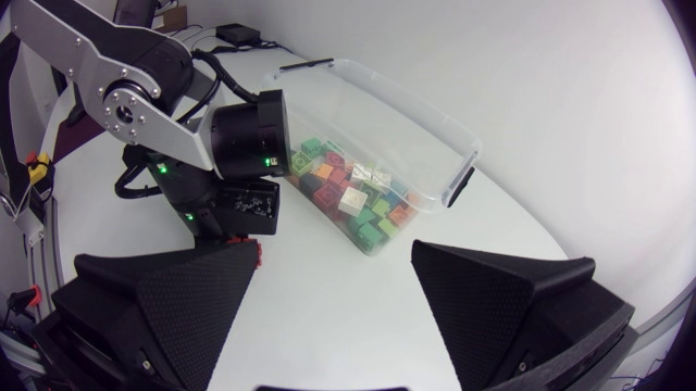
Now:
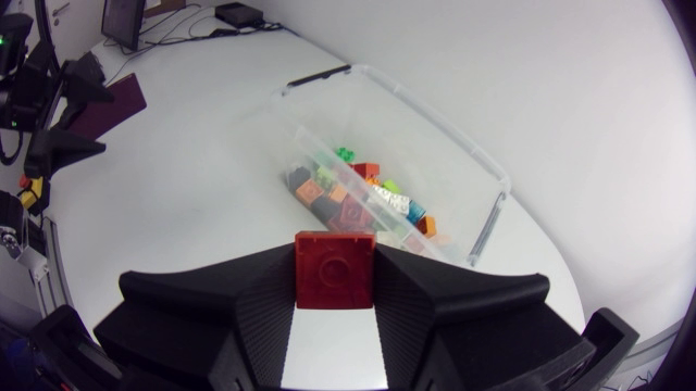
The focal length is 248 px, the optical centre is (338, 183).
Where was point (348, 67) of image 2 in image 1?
[331, 60]
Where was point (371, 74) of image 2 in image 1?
[351, 66]
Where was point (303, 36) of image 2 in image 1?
[297, 53]
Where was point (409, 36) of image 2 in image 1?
[390, 44]
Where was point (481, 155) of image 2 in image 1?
[452, 124]
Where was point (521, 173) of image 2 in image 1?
[505, 162]
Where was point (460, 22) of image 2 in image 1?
[434, 26]
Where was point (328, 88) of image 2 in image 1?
[314, 76]
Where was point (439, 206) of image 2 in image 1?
[421, 182]
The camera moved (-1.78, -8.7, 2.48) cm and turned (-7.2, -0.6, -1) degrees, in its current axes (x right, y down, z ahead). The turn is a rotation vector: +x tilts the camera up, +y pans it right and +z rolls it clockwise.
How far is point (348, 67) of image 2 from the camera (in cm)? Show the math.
Match in image 1: (331, 60)
Lens distortion: too large to triangulate
Estimated depth ≈ 32.7 cm
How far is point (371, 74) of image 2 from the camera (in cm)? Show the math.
Match in image 1: (351, 66)
Lens distortion: too large to triangulate
Estimated depth ≈ 35.0 cm
